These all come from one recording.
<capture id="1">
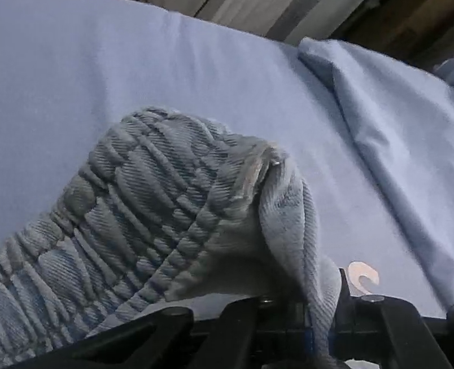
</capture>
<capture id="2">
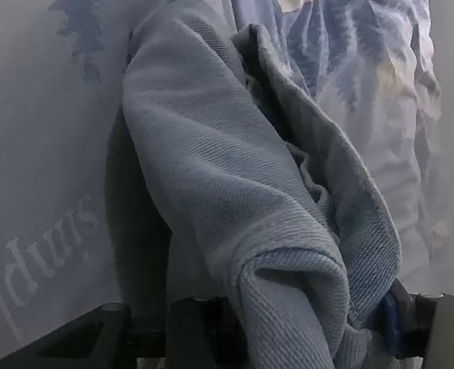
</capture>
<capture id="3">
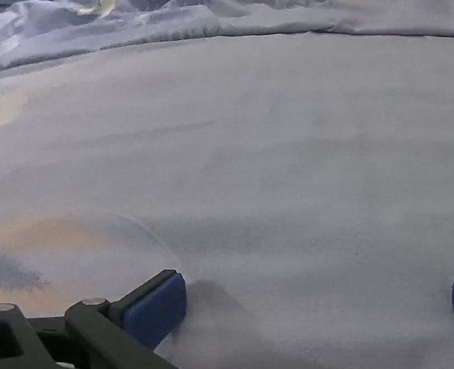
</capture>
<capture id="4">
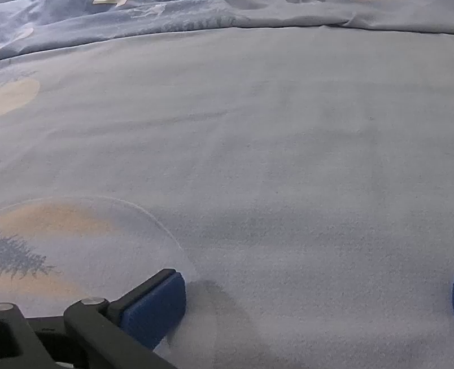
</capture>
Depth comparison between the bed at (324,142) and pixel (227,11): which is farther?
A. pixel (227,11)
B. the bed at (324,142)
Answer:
A
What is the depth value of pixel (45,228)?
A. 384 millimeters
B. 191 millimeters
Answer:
B
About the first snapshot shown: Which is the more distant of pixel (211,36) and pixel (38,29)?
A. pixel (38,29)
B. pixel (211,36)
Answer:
B
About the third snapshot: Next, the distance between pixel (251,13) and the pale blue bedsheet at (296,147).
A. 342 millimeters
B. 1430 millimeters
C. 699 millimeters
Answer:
A
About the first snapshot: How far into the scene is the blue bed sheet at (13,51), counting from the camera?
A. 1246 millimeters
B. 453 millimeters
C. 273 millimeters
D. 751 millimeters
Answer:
C
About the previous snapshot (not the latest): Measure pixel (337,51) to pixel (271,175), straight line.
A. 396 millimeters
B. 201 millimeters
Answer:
B
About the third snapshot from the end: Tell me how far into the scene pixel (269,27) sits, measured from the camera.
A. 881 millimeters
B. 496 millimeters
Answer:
B
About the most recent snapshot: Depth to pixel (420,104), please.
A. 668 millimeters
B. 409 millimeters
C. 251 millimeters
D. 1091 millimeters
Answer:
C
